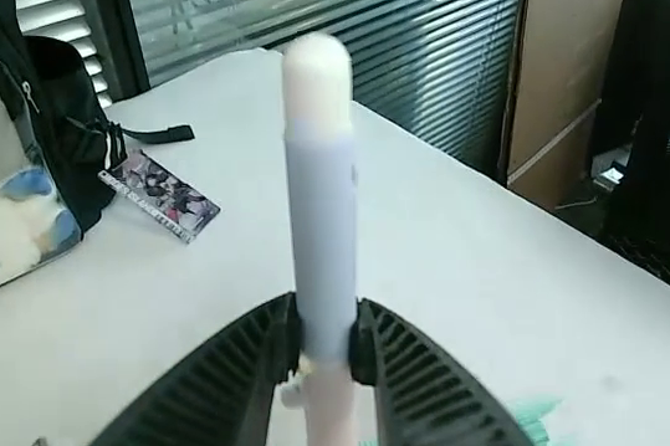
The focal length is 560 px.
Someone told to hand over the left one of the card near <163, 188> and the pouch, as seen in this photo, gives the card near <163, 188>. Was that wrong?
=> no
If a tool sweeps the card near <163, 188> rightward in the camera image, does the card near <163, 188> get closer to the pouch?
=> yes
